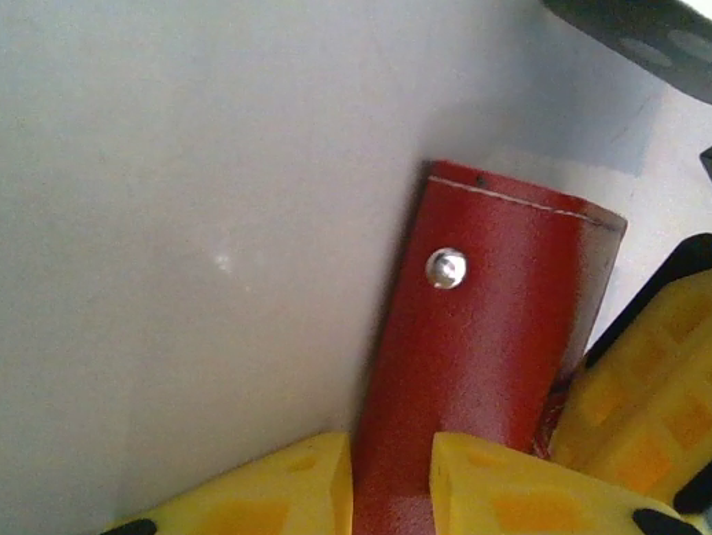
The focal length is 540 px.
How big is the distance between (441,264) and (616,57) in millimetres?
81

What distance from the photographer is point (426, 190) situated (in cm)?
8.6

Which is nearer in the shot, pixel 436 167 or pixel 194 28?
pixel 194 28

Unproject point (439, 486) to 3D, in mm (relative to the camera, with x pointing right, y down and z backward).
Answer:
(13, 35, -86)

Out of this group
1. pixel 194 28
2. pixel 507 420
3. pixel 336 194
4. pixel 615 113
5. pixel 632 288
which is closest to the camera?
pixel 194 28

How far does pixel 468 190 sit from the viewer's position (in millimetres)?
83

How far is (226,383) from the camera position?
7.2cm

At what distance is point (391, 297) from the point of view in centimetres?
9.3

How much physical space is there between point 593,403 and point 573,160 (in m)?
0.057

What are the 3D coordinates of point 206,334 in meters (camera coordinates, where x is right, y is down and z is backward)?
(-0.018, 0.008, -0.067)

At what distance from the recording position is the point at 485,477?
0.072 meters

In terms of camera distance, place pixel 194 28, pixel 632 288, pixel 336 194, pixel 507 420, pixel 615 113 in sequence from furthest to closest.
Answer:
pixel 632 288 → pixel 615 113 → pixel 507 420 → pixel 336 194 → pixel 194 28

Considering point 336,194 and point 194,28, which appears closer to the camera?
point 194,28

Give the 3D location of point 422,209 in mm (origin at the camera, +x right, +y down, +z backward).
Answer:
(11, -9, -87)

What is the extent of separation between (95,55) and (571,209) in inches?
2.80

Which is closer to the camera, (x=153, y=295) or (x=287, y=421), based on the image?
(x=153, y=295)

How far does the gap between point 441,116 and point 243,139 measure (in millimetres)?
37

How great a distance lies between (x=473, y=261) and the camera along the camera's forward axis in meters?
0.085

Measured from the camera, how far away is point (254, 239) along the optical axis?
67 millimetres

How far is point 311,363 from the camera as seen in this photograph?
0.274 ft

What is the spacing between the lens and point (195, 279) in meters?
0.063

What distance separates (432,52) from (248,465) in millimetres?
65

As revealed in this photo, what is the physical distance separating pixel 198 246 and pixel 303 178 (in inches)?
0.63
